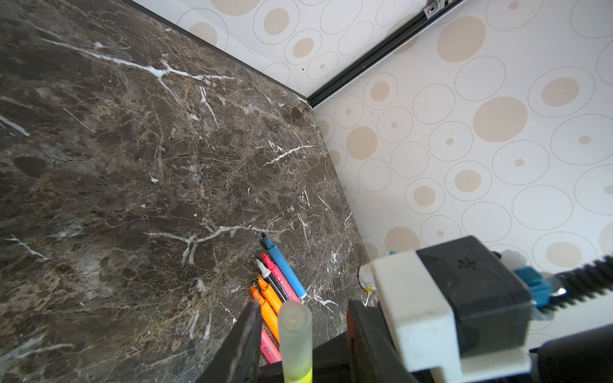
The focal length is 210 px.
How far is the spot at <82, 130> from where the picture was taken?
[A] 8.0 in
[B] 15.4 in

A

Quick one: depth of the spot at <484, 36>?
[A] 21.5 in
[B] 46.4 in
[C] 31.6 in

A

What is the Euclidean distance between the spot at <226, 191> and the spot at <262, 243>?
[A] 3.6 in
[B] 2.5 in
[C] 5.3 in

A

Let me know the depth of the spot at <226, 191>.
[A] 12.4 in
[B] 6.6 in

A

